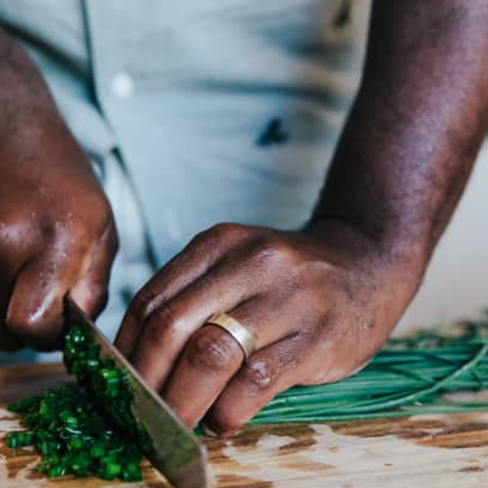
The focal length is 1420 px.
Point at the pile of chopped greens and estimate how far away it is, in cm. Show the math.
Position in the image: (82, 419)
Edge pixels: (67, 333), (93, 475)
Apparent size = sqrt((93 - 67)^2 + (475 - 333)^2) = 144 px
Physical size ≈ 6.4 cm
Depth = focal length * physical size / apparent size = 1420 * 6.4 / 144 = 63.1 cm
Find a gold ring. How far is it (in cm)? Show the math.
Position in the image: (236, 332)
Edge pixels: (215, 314), (255, 349)
Apparent size = sqrt((255 - 215)^2 + (349 - 314)^2) = 53 px
Physical size ≈ 2.3 cm
Depth = focal length * physical size / apparent size = 1420 * 2.3 / 53 = 61.6 cm
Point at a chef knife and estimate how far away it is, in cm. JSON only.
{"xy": [155, 419], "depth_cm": 59.2}
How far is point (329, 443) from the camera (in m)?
0.657
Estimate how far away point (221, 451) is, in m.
0.645
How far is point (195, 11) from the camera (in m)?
0.783
